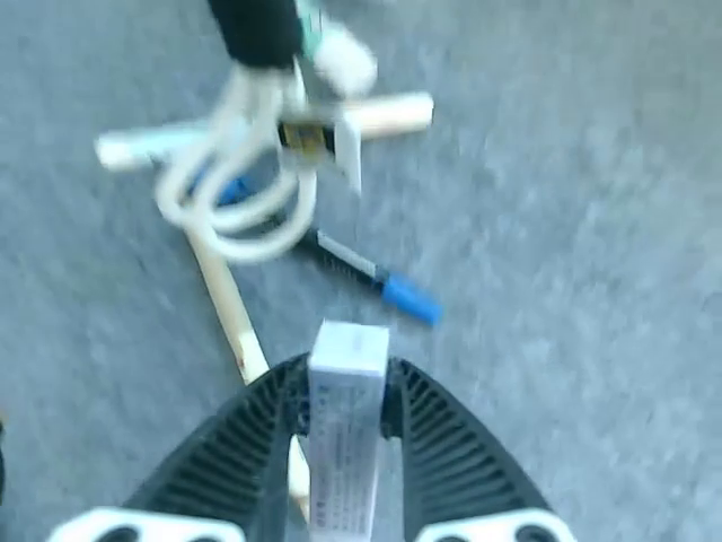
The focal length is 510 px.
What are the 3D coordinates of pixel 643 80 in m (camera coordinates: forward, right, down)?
(0.245, 0.129, -0.091)

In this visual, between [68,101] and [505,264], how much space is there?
0.725 feet

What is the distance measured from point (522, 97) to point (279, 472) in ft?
0.690

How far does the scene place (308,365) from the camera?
116 mm

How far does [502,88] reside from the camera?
9.61 inches

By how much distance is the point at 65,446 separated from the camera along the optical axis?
214 mm

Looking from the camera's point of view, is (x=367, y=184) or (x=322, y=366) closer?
(x=322, y=366)

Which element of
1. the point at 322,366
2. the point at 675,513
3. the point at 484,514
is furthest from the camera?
the point at 675,513

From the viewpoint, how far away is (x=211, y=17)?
0.252 meters

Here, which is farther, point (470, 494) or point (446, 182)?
point (446, 182)

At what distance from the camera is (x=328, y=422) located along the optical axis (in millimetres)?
119

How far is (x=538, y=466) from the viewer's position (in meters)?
0.211

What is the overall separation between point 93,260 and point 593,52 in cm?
25.5

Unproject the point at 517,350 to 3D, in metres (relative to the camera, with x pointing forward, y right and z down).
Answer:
(0.220, 0.062, 0.034)

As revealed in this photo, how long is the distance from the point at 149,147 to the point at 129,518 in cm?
20.2

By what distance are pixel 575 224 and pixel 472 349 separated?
0.074 metres

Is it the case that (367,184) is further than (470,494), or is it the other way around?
(367,184)

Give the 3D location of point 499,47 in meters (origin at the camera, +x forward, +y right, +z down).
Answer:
(0.248, 0.060, -0.108)

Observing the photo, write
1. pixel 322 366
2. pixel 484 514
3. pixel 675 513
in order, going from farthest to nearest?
pixel 675 513 → pixel 322 366 → pixel 484 514

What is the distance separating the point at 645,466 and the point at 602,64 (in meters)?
0.184

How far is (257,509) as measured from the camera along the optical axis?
81 millimetres

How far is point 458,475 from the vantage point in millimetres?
87

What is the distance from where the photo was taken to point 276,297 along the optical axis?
22.6cm
